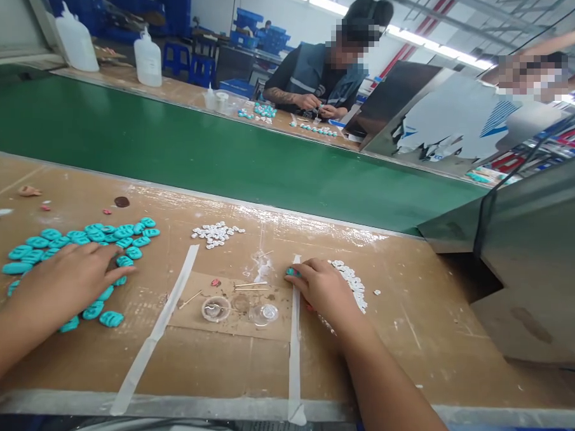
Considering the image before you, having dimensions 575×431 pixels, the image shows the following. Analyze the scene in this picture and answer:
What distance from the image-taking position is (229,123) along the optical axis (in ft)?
2.645

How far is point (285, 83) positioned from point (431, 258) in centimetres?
117.1

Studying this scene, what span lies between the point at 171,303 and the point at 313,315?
221 millimetres

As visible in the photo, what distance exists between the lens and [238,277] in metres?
0.322

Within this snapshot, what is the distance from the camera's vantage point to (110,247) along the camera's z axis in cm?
22.8

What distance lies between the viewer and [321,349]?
0.995ft

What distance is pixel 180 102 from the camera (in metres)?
0.706

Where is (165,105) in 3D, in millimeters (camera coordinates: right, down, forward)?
(-506, -610, 763)

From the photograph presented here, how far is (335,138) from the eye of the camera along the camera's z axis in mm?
1062

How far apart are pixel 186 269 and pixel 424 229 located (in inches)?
25.77

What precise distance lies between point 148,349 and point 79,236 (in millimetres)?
223

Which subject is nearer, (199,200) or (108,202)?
(108,202)

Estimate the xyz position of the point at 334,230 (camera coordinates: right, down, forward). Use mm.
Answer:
(107, 48, 509)

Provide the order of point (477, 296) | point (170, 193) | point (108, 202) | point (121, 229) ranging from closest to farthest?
1. point (121, 229)
2. point (108, 202)
3. point (170, 193)
4. point (477, 296)

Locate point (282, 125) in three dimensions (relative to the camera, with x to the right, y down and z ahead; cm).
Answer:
(-3.1, -52.9, 91.4)

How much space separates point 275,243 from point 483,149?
1.209 meters

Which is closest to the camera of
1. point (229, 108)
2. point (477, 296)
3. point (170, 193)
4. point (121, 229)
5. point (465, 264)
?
point (121, 229)

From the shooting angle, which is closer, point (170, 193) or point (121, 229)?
point (121, 229)

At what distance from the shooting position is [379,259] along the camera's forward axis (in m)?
0.500

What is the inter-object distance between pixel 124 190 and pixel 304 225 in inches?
15.28

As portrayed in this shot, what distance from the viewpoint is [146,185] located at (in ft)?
1.222

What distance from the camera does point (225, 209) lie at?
0.416 metres

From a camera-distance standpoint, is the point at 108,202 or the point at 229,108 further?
the point at 229,108
